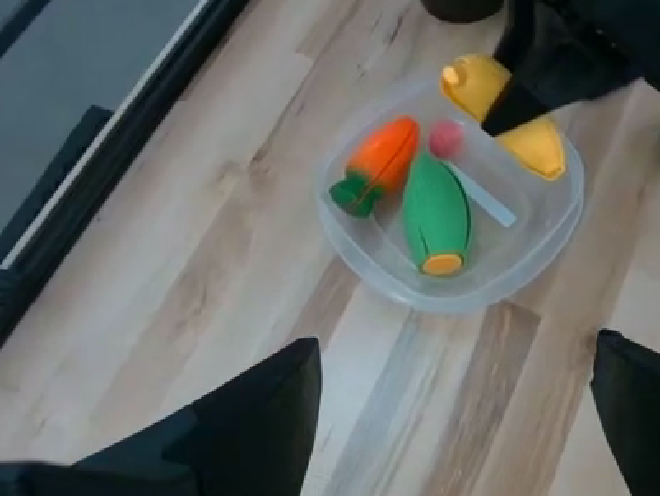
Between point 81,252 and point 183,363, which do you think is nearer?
point 183,363

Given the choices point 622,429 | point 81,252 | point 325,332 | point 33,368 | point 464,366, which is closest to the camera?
point 622,429

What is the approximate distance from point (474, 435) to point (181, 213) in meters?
0.285

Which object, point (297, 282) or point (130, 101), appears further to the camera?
point (130, 101)

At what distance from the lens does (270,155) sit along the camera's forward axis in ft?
1.502

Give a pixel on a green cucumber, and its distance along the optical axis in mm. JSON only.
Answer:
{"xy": [435, 215], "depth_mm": 356}

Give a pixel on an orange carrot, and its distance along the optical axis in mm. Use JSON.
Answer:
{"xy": [384, 160], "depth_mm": 389}

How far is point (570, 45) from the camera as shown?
254 millimetres

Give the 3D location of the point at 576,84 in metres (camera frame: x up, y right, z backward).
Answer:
(0.087, 0.131, -0.271)

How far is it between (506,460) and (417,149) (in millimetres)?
237

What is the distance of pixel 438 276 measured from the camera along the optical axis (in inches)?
15.07

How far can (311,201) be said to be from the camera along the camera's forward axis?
0.434 m

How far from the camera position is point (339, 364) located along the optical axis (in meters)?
0.379

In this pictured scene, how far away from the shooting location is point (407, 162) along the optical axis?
0.398 metres

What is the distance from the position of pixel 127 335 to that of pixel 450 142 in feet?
0.925

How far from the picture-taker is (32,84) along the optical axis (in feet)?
5.628

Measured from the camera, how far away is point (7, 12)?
72.99 inches

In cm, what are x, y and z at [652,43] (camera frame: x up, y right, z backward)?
(8.6, 13.4, -20.8)
